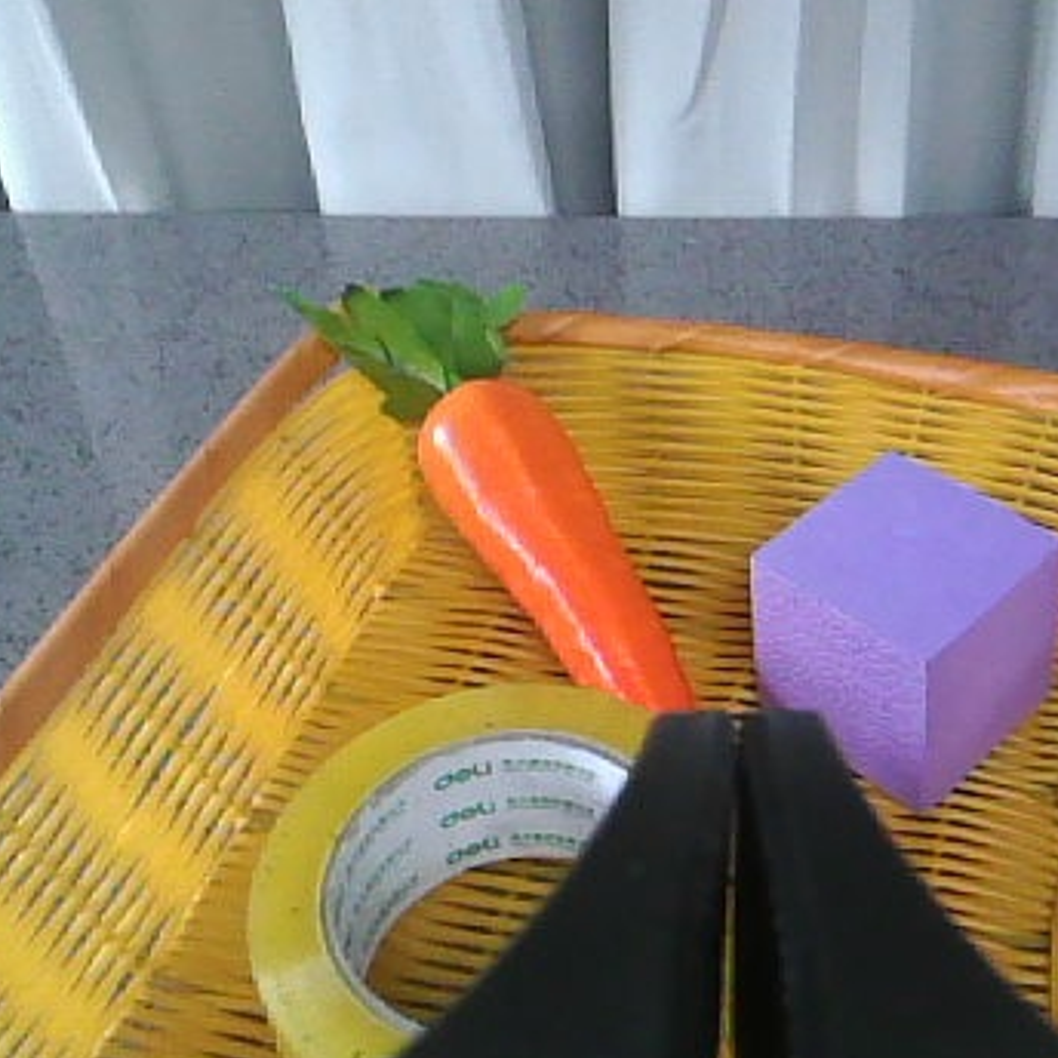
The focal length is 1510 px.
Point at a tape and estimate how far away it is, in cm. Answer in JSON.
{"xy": [493, 773], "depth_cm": 37.4}
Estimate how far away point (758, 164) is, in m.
0.648
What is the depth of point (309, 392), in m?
0.457
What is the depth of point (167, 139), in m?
0.668
